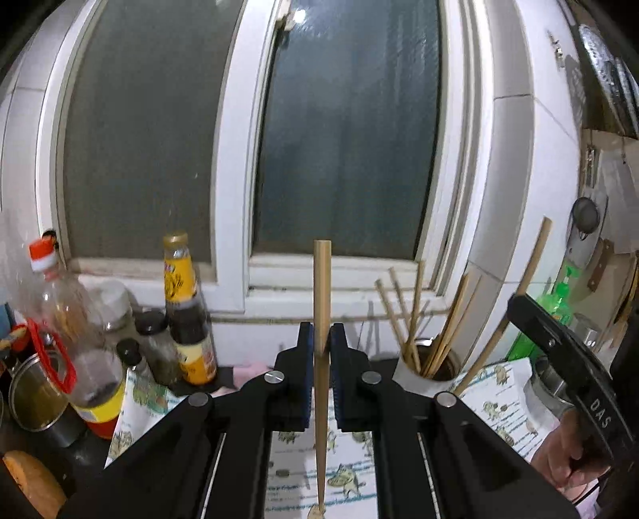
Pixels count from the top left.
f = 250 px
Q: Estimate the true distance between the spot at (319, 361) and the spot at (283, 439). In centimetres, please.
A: 26.2
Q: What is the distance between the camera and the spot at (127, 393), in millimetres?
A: 204
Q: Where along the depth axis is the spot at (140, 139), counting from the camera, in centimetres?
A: 25.9
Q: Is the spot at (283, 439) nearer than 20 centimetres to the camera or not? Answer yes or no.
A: No
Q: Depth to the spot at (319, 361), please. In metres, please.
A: 0.112
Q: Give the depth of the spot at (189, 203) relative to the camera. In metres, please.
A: 0.323
